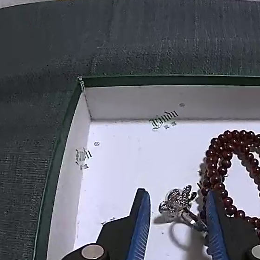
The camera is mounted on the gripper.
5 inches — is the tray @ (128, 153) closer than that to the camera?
no
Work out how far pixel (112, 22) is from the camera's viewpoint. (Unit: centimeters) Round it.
28 centimeters
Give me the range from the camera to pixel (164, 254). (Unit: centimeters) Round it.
13 centimeters
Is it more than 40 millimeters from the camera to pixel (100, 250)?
yes
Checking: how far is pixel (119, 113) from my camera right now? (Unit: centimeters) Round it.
17 centimeters
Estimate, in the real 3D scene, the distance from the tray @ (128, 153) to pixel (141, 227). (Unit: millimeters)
69 millimeters
